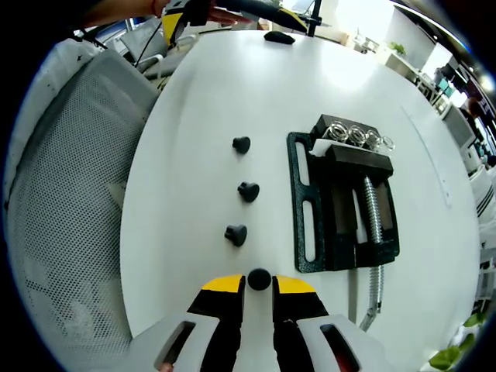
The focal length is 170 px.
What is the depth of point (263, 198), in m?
0.157
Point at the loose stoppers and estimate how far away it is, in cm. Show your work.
Location: (248, 191)
Opposite edges: (239, 192), (258, 192)
Size in pixels = 258 − 239 = 19 px
Physical size ≈ 1.7 cm
Depth = focal length × physical size / size in pixels = 170 × 1.7 / 19 = 15.2 cm
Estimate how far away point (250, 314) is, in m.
0.121
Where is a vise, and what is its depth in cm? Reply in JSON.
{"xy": [345, 201], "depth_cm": 13.1}
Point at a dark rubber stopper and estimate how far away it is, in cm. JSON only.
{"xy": [260, 277], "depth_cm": 12.2}
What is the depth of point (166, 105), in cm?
20.3
